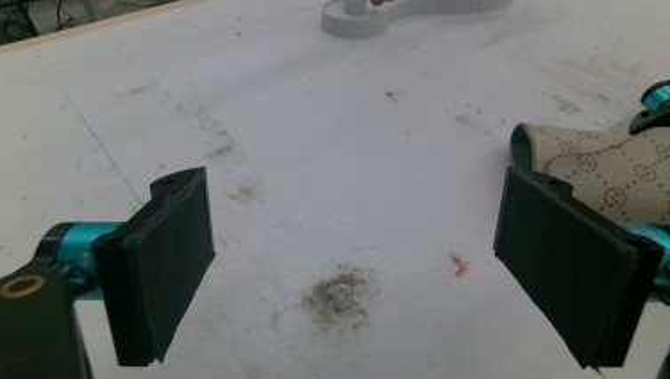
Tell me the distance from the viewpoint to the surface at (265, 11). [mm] The depth is 385 millimetres.
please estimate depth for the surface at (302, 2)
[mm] 405 millimetres.
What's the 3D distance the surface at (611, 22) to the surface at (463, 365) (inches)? Looks like 15.9 inches.
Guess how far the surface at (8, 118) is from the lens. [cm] It's about 24.4 centimetres away.
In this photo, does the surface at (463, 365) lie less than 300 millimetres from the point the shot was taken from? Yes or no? yes
